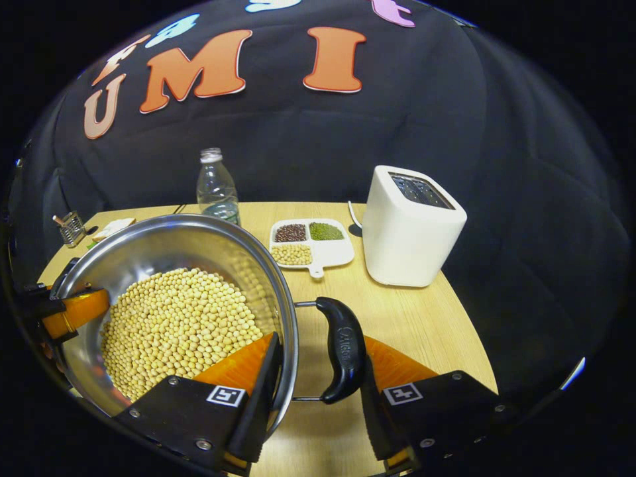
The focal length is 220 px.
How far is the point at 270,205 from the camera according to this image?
0.562 meters

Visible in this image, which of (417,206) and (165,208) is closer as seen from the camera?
(417,206)

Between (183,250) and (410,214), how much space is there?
268 millimetres

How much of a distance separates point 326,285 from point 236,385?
10.23 inches

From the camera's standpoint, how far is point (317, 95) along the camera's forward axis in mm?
427

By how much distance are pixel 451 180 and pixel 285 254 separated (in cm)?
59.7

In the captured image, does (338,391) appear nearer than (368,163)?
Yes

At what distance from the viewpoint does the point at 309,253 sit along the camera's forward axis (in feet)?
1.182

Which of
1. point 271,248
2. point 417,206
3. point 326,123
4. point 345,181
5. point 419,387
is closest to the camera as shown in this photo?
point 419,387

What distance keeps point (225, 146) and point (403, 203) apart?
20.12 inches

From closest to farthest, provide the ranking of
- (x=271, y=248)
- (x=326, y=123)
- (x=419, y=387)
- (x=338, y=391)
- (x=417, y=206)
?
(x=419, y=387)
(x=338, y=391)
(x=417, y=206)
(x=271, y=248)
(x=326, y=123)

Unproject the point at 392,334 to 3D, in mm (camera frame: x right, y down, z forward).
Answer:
(100, 143, 242)

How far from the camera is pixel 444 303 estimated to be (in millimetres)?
286

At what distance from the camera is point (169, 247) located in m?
0.190

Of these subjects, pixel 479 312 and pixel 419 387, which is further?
pixel 479 312

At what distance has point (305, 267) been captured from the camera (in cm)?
33.2

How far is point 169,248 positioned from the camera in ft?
0.625

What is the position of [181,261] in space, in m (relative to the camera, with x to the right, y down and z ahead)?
(-0.152, 0.028, 0.200)

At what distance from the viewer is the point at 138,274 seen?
0.178m

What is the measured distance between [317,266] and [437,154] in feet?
1.774

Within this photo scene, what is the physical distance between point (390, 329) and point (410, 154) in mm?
547

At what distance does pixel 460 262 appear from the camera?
2.130 ft

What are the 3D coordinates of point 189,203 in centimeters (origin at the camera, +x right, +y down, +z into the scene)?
(-42.5, -13.7, 60.3)
